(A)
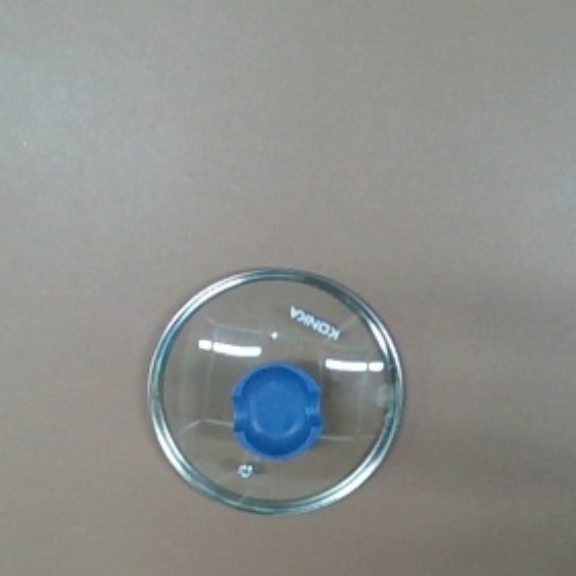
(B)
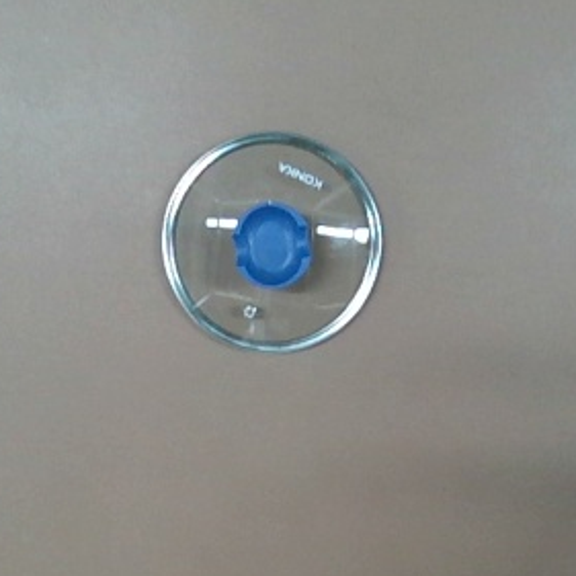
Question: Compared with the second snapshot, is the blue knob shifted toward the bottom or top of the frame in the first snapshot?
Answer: bottom

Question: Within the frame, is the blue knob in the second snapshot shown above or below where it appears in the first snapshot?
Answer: above

